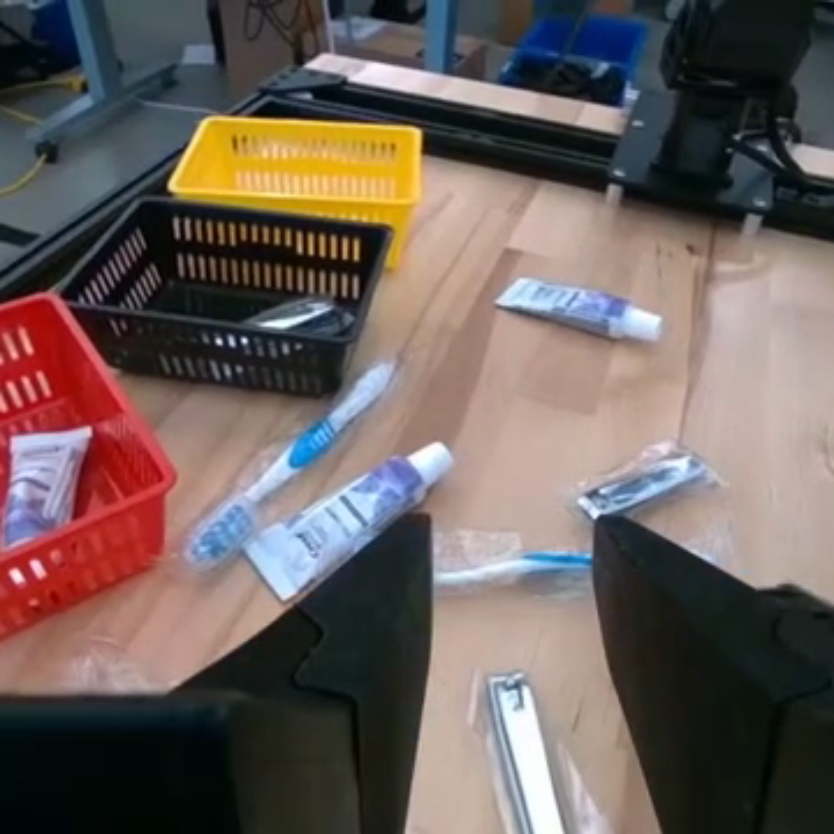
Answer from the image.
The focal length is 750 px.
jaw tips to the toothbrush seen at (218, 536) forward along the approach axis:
18.3 cm.
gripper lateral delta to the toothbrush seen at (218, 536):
Left 10.8 cm.
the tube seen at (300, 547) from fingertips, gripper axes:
Left 7.6 cm, down 10.7 cm, forward 19.2 cm.
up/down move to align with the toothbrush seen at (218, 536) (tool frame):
Down 9.7 cm.
